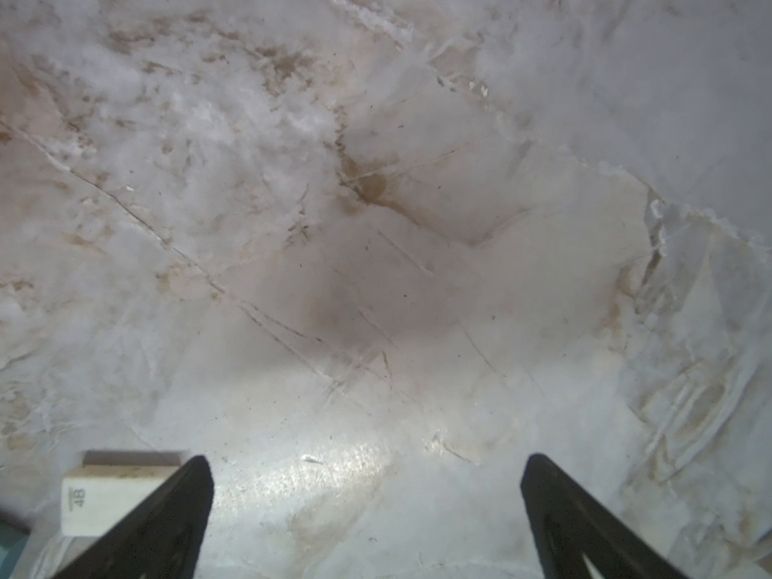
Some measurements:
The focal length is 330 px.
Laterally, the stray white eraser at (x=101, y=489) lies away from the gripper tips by 4 inches to the left.
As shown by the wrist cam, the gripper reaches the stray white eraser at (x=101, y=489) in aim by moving down.
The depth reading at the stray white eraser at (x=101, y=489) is 5 inches.
